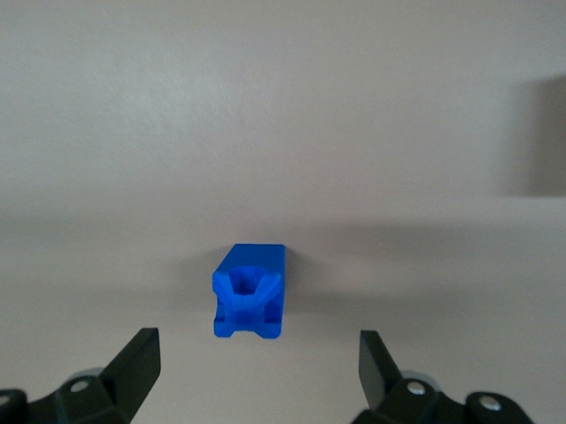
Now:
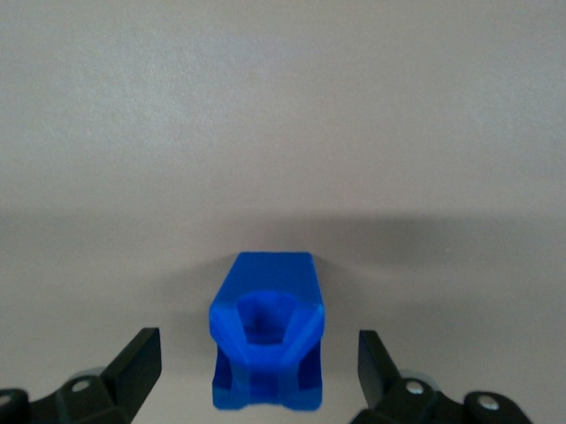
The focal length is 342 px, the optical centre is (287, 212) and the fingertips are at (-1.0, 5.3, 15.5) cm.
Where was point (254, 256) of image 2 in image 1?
[245, 246]
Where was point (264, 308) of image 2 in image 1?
[246, 277]
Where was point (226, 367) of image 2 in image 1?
[221, 308]
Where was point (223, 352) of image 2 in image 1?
[220, 299]
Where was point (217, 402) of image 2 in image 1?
[216, 331]
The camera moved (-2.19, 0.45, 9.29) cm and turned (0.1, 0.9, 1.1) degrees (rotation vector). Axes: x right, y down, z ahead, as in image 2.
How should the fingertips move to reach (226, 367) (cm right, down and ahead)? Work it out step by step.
Same point in image 1: (221, 308)
Lens distortion: small
With the camera's turn undone = (221, 308) rotated by (-0.1, -0.9, -1.1) degrees = (217, 310)
Disparity in y = 310 − 367 = -57 px
Pixels from centre = 310 − 212 = 98 px
Depth = (focal length × move down − pixels from centre × move ahead) ÷ disparity = (342 × 0.45 − 98 × 9.29) ÷ (-57) = (153.9 − 910.42) ÷ (-57) = -756.52 ÷ (-57) = 13.3 cm
Right of the camera = (x − centre x) × depth ÷ focal length = (226 − 287) × 13.3 ÷ 342 = -2.4 cm
Down from the camera = (y − centre y) × depth ÷ focal length = (367 − 212) × 13.3 ÷ 342 = 6.0 cm
Offset = (right, down, depth) − fingertips = (-2.4, 6.0, 13.3) − (-1.0, 5.3, 15.5) = (-1.4, 0.7, -2.2) cm
If I closed now, would that point be between the fingertips? yes
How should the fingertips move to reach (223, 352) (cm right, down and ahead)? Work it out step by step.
Same point in image 1: (220, 299)
Lens distortion: small
With the camera's turn undone = (220, 299) rotated by (-0.1, -0.9, -1.1) degrees = (216, 301)
Disparity in y = 301 − 352 = -51 px
Pixels from centre = 301 − 212 = 89 px
Depth = (focal length × move down − pixels from centre × move ahead) ÷ disparity = (342 × 0.45 − 89 × 9.29) ÷ (-51) = (153.9 − 826.81) ÷ (-51) = -672.91 ÷ (-51) = 13.2 cm
Right of the camera = (x − centre x) × depth ÷ focal length = (223 − 287) × 13.2 ÷ 342 = -2.5 cm
Down from the camera = (y − centre y) × depth ÷ focal length = (352 − 212) × 13.2 ÷ 342 = 5.4 cm
Offset = (right, down, depth) − fingertips = (-2.5, 5.4, 13.2) − (-1.0, 5.3, 15.5) = (-1.5, 0.1, -2.3) cm
If I closed now, would that point be between the fingertips? yes
